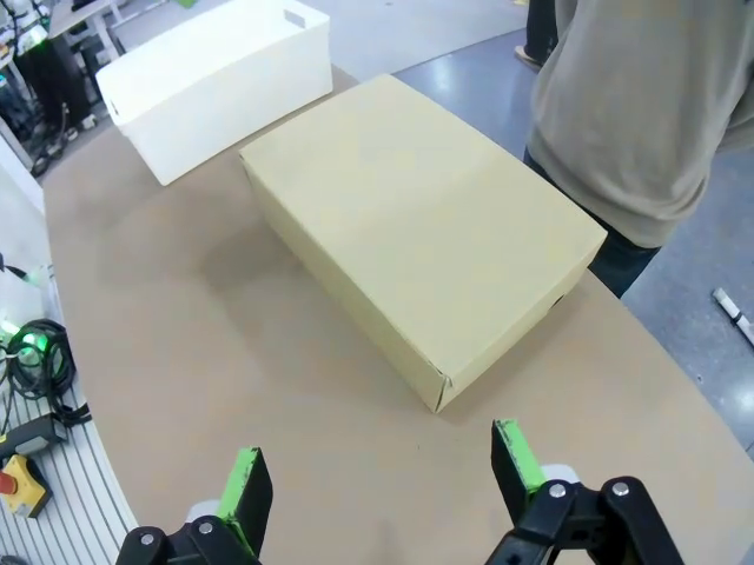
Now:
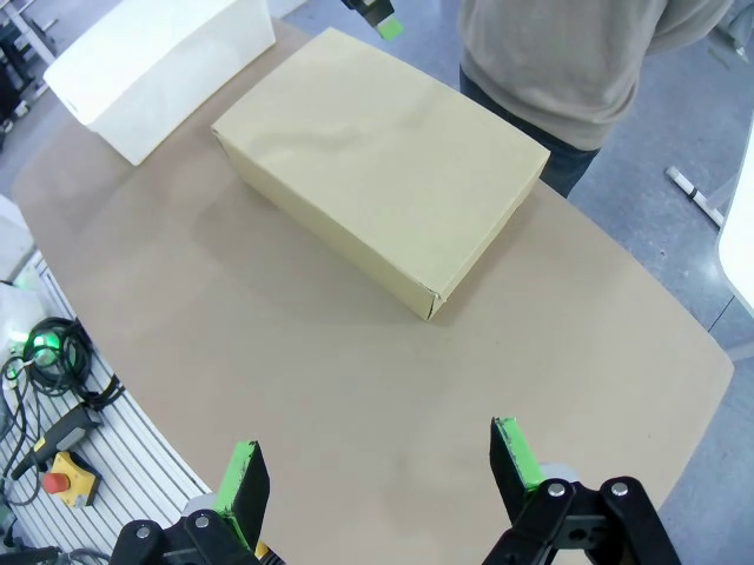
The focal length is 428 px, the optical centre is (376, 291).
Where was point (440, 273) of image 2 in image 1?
[455, 354]
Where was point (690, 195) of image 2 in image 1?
[734, 320]
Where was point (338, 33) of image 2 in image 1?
[394, 79]
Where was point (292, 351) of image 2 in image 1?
[275, 417]
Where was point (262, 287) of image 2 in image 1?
[258, 339]
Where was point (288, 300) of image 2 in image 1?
[283, 359]
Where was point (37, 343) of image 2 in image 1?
[26, 339]
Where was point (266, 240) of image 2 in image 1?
[275, 289]
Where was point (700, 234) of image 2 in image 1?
[740, 361]
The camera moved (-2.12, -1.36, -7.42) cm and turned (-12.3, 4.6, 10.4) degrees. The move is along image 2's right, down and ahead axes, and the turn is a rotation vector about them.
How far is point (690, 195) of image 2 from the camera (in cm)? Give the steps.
Match in image 1: (734, 320)
Lens distortion: too large to triangulate
Depth by eye ≈ 146.6 cm
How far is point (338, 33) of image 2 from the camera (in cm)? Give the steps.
Match in image 1: (394, 79)
Lens distortion: too large to triangulate
Depth by eye ≈ 49.4 cm
